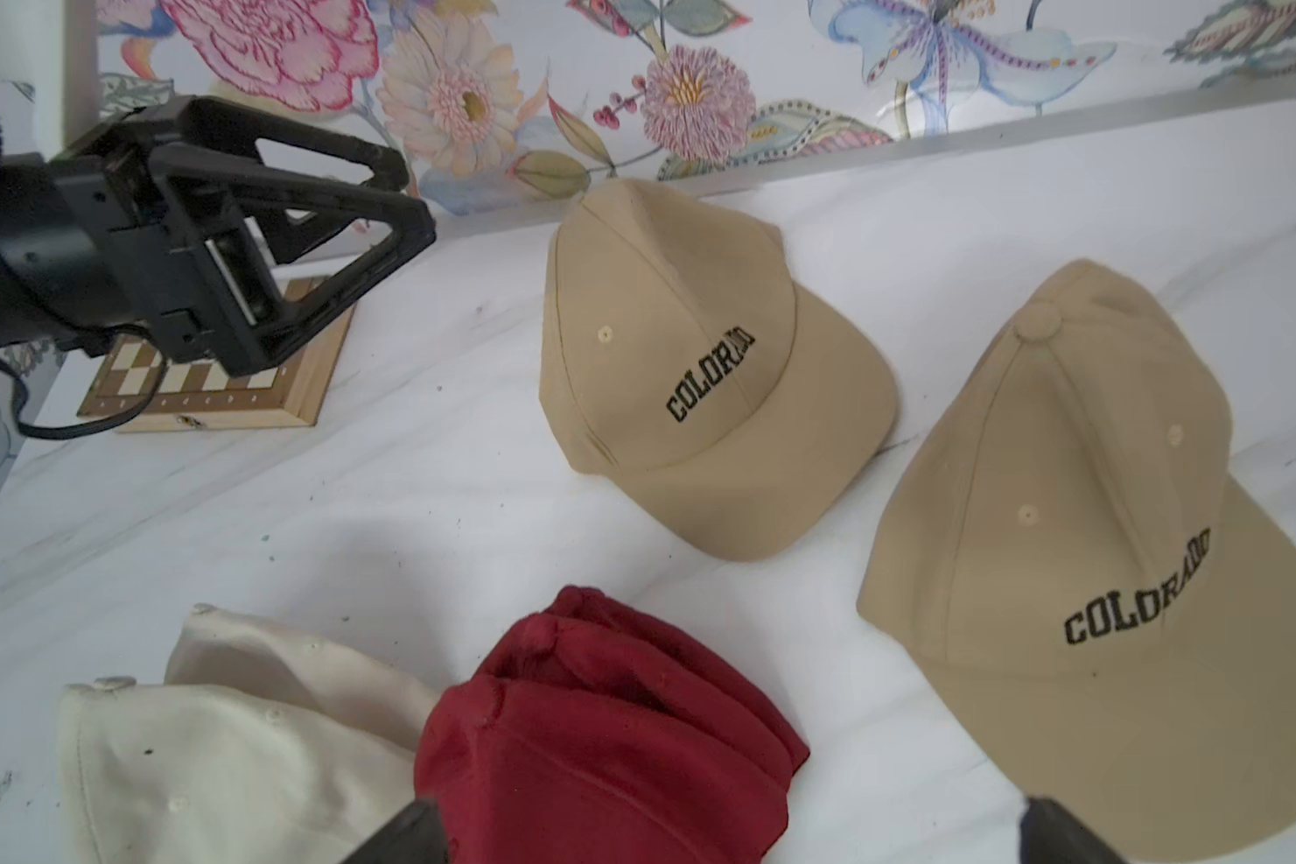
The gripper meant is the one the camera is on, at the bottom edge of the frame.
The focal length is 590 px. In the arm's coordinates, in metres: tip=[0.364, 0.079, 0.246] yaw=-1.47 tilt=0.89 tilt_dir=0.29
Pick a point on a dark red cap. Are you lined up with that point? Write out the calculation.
Dark red cap: pixel (612, 818)
Where the gripper would land if lowered straight down: (838, 796)
Error right in the picture: about -0.076 m
Error up in the picture: about -0.005 m
Picture right, in the arm's axes = (cos(yaw), sin(yaw)) = (cos(-1.47), sin(-1.47)) = (0.101, -0.995)
Picture up, in the arm's axes = (-sin(yaw), cos(yaw)) = (0.995, 0.101)
Move = error right * picture right + error up * picture up = -0.076 * (0.101, -0.995) + (-0.005) * (0.995, 0.101) = (-0.013, 0.075) m
Goal = tip + move = (0.364, 0.079) + (-0.013, 0.075) = (0.351, 0.154) m
Distance to move = sqrt((-0.013)^2 + 0.075^2) = 0.076 m
Lined up (within 0.02 m)? 0.076 >= 0.02, so no
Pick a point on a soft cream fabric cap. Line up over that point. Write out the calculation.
Soft cream fabric cap: pixel (1102, 603)
Where the gripper would land if lowered straight down: (838, 796)
Error right in the picture: about 0.121 m
Error up in the picture: about 0.073 m
Picture right, in the arm's axes = (cos(yaw), sin(yaw)) = (cos(-1.47), sin(-1.47)) = (0.101, -0.995)
Picture up, in the arm's axes = (-sin(yaw), cos(yaw)) = (0.995, 0.101)
Move = error right * picture right + error up * picture up = 0.121 * (0.101, -0.995) + 0.073 * (0.995, 0.101) = (0.085, -0.113) m
Goal = tip + move = (0.364, 0.079) + (0.085, -0.113) = (0.449, -0.034) m
Distance to move = sqrt(0.085^2 + (-0.113)^2) = 0.141 m
Lined up before the move (within 0.02 m)? 0.141 >= 0.02, so no
